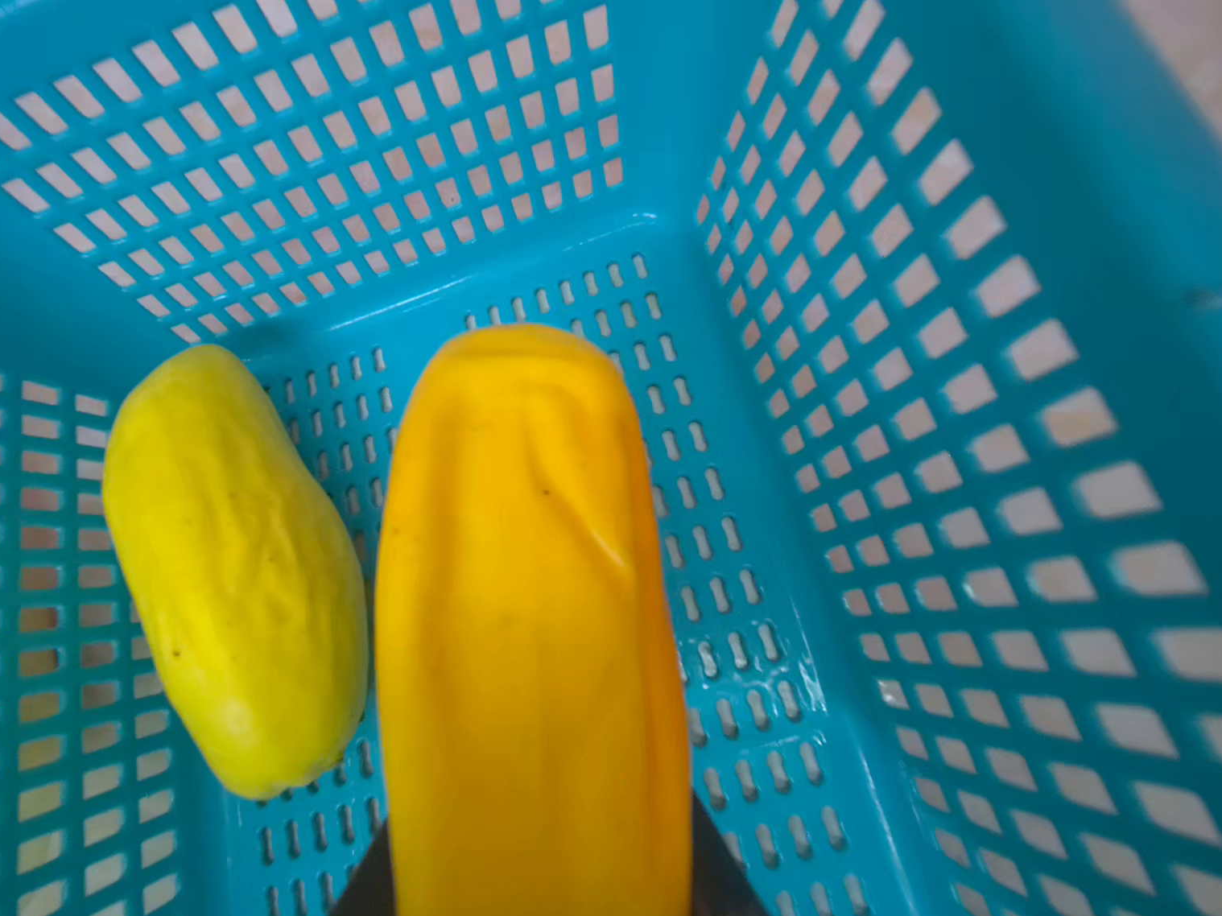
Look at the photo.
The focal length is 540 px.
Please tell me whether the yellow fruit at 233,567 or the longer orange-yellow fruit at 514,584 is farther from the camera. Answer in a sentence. The yellow fruit is farther.
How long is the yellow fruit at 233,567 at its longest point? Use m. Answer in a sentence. It's 0.115 m long.
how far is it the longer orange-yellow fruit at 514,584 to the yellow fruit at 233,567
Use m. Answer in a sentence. That's roughly 0.108 m.
